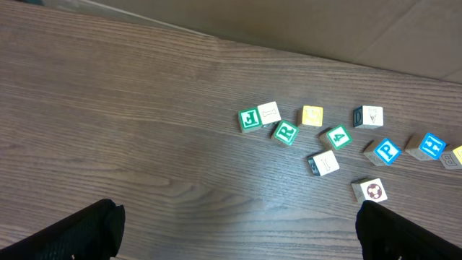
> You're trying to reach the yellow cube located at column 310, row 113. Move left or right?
Right
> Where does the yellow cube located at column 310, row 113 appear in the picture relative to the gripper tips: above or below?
Above
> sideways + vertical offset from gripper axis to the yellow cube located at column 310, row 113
120 mm to the right; 61 mm down
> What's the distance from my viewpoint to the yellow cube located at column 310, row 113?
Around 356 mm
